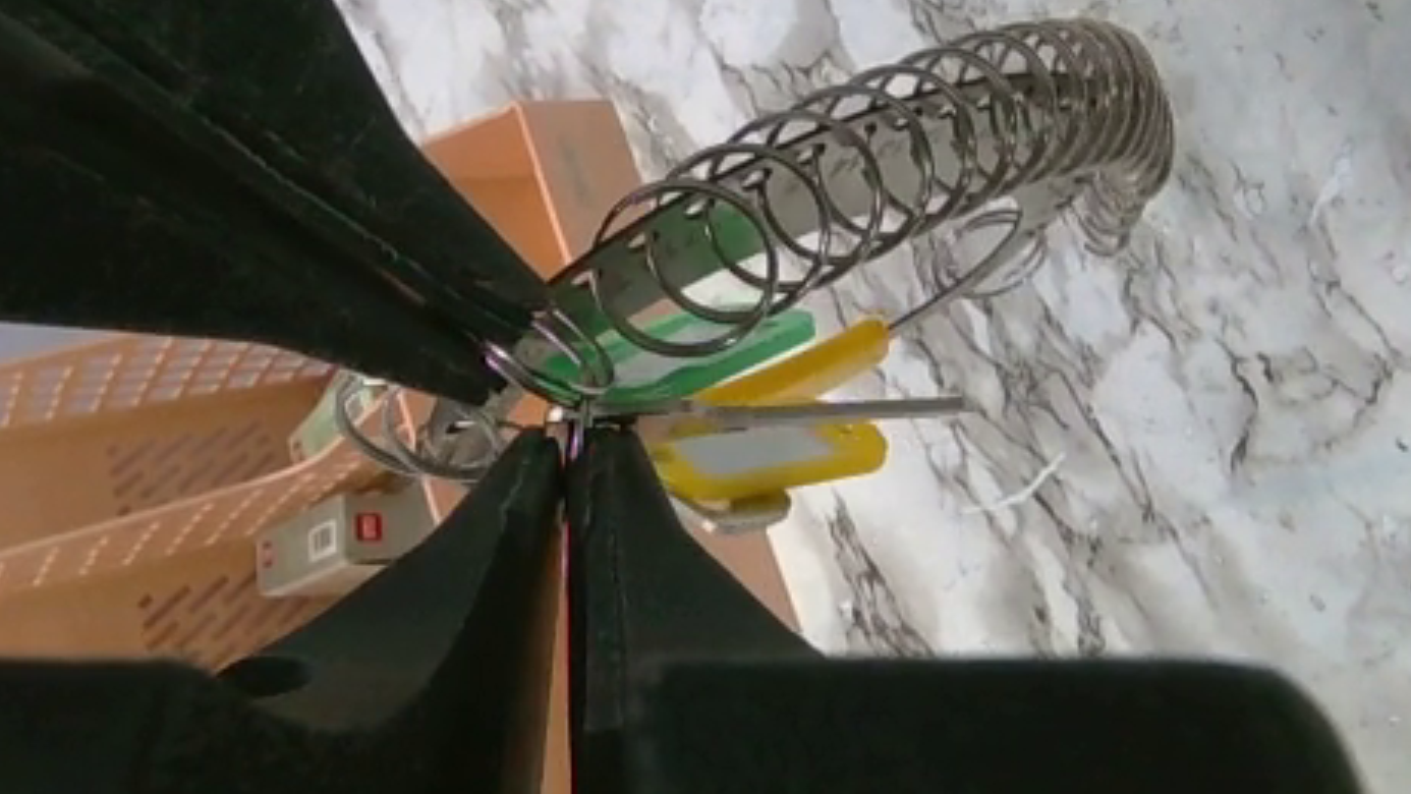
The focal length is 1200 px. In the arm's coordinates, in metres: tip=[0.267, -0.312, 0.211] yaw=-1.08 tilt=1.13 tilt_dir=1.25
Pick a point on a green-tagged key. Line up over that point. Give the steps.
Green-tagged key: at (652, 380)
Where the gripper would land: (1323, 308)
Gap right in the picture ≈ 0.003 m
Gap up in the picture ≈ 0.008 m (as if seen from straight overhead; perspective puts the point's pixel below the landing spot)
Picture right, in the arm's axes = (cos(yaw), sin(yaw)) = (cos(-1.08), sin(-1.08)) = (0.471, -0.882)
Picture up, in the arm's axes = (-sin(yaw), cos(yaw)) = (0.882, 0.471)
Move = gap right × picture right + gap up × picture up = 0.003 × (0.471, -0.882) + 0.008 × (0.882, 0.471) = (0.008, 0.001) m
Goal = tip + move = (0.267, -0.312) + (0.008, 0.001) = (0.275, -0.311) m
Length of the move = √(0.008² + 0.001²) = 0.008 m
Already lined up (within 0.02 m)? 0.008 < 0.02, so yes
